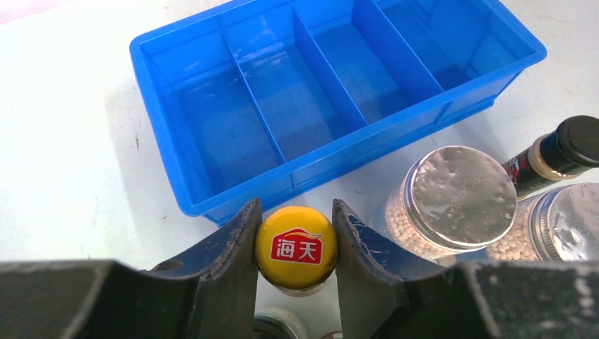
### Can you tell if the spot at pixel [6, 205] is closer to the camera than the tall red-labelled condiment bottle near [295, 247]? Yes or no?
No

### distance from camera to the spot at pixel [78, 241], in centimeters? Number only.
31.3

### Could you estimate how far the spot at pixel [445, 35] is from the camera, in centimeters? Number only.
36.3

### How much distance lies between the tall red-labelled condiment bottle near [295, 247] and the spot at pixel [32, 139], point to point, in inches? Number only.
16.1

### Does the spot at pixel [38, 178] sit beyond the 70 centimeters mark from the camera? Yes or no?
No

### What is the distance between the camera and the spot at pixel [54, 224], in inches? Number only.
12.6

